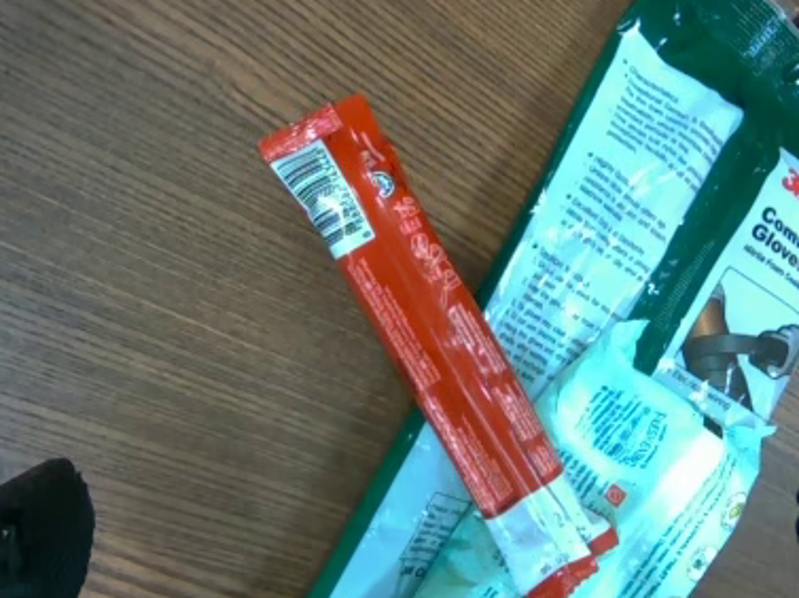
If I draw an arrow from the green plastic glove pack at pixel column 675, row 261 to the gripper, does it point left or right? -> Left
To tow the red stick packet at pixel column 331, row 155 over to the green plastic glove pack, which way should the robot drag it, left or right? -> Right
